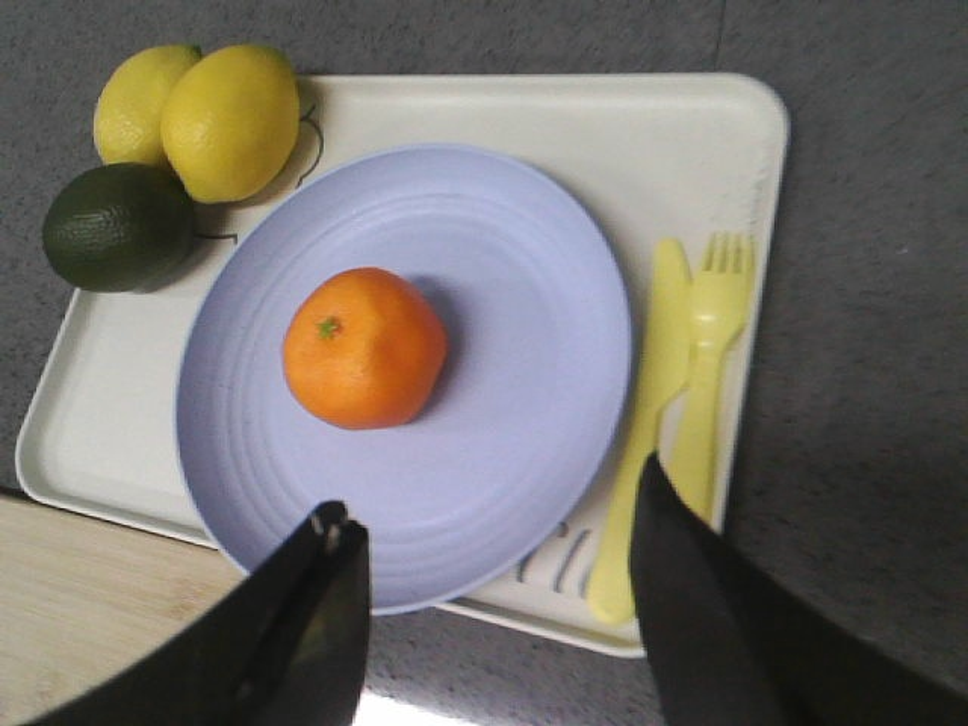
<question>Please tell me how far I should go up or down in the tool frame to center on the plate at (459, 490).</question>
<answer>The gripper's vertical error to the plate at (459, 490), expressed in its own frame, is 10.9 cm down.</answer>
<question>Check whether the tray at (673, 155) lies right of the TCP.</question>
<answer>Yes</answer>
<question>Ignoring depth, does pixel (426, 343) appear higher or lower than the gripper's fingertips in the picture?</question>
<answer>In the picture, pixel (426, 343) appears higher than the gripper's fingertips.</answer>
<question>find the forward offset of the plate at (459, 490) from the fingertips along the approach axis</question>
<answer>Counting only the direction the gripper points, the plate at (459, 490) is ahead of the jaw tips by 19.5 cm.</answer>
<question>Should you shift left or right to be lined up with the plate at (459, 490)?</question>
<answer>To bring the tool in line with the plate at (459, 490), nudge it left.</answer>
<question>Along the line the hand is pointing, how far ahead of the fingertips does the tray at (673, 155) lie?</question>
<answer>The approach-axis offset between the TCP and the tray at (673, 155) is 26.5 cm.</answer>
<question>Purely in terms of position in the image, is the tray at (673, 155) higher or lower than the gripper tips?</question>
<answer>The tray at (673, 155) is higher in the image.</answer>
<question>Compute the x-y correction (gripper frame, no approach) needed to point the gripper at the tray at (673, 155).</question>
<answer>To center the tray at (673, 155) on the tool axis, the gripper moves 8.7 cm right and 3.1 cm up.</answer>
